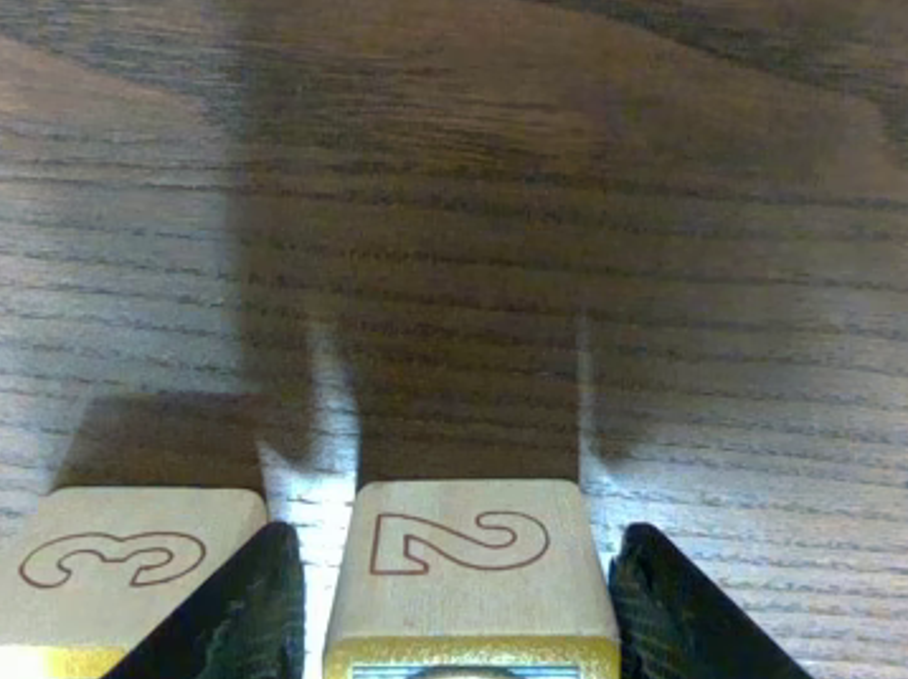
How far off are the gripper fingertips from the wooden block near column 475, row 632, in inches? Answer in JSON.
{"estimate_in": 0.8}
